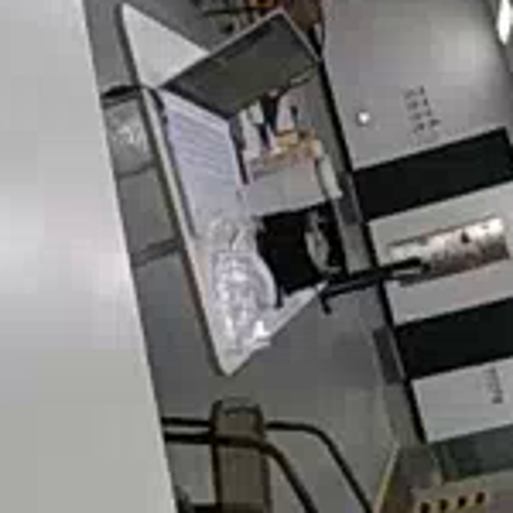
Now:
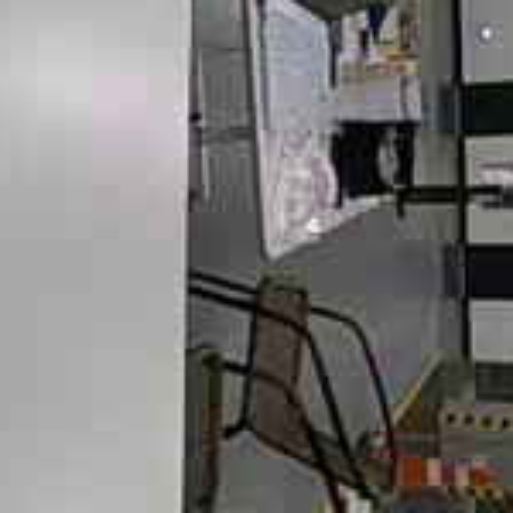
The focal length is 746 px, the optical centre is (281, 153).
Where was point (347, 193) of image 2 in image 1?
[283, 290]
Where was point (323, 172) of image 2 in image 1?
[257, 271]
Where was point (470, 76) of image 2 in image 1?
[358, 162]
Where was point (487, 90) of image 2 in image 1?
[377, 171]
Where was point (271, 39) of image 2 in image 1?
[178, 141]
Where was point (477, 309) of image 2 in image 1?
[420, 389]
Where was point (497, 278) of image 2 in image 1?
[432, 352]
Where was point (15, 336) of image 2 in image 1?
out of view
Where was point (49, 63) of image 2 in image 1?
out of view
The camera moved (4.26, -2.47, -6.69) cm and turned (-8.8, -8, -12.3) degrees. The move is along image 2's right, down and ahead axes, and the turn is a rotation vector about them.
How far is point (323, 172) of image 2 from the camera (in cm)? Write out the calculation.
In image 1: (257, 271)
Lens distortion: small
Without the rotation = (257, 271) rotated by (8.8, 8, 12.3) degrees = (348, 160)
Parallax in x = 348 - 323 = 25 px
Pixels from centre = 348 - 281 = 67 px
Depth = (focal length * move right - pixels from centre * move ahead) / parallax = (746 * 4.26 - 67 * (-6.69)) / 25 = (3177.96 - (-448.23)) / 25 = 3626.19 / 25 = 145.0 cm
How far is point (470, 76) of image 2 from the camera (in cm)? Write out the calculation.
In image 1: (358, 162)
Lens distortion: small
Without the rotation = (358, 162) rotated by (8.8, 8, 12.3) degrees = (475, 75)
Parallax in x = 475 - 470 = 5 px, too small to triangulate
Estimated depth: about 999.9 cm
